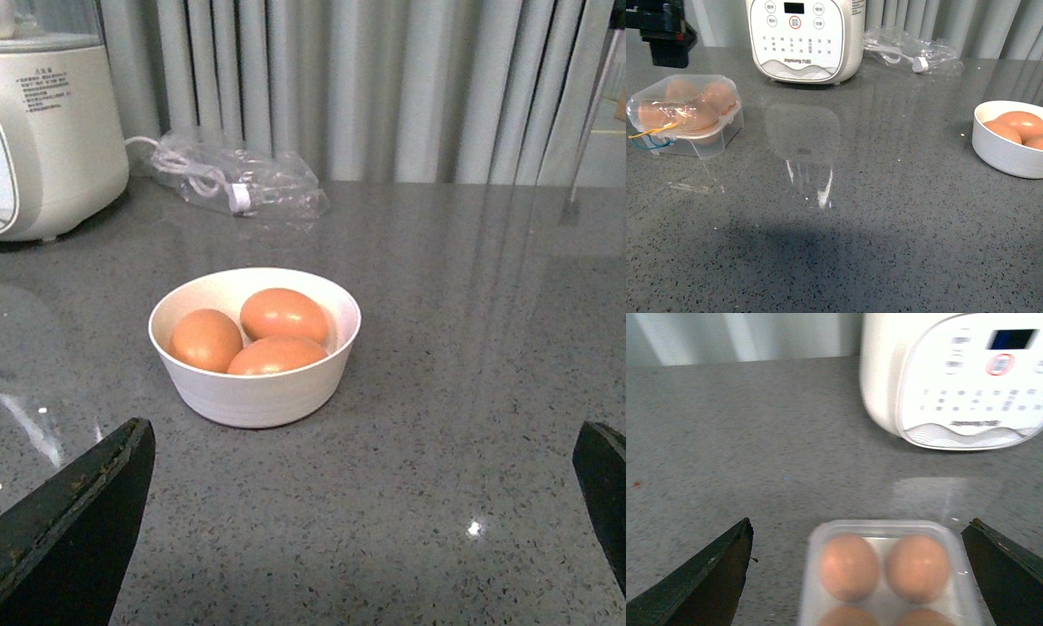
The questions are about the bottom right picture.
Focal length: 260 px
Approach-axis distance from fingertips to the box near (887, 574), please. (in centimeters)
3.5 centimeters ahead.
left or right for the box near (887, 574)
Looks like right.
